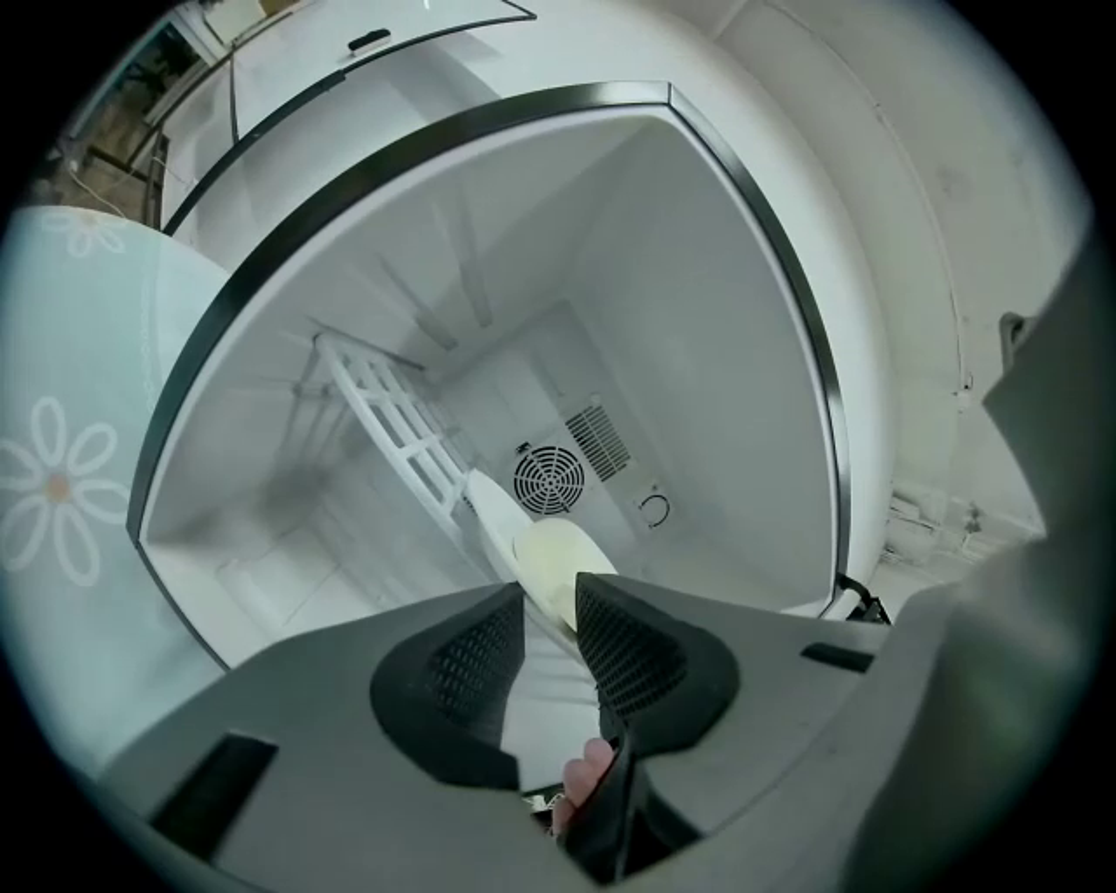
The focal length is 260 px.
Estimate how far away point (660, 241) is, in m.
0.121
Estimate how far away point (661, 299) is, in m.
0.153
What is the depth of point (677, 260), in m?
0.122
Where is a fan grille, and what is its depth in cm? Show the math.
Position in the image: (546, 475)
Edges: (513, 480), (585, 480)
Apparent size = 585 − 513 = 72 px
Physical size ≈ 7.9 cm
Depth = focal length × physical size ÷ apparent size = 260 × 7.9 ÷ 72 = 28.5 cm
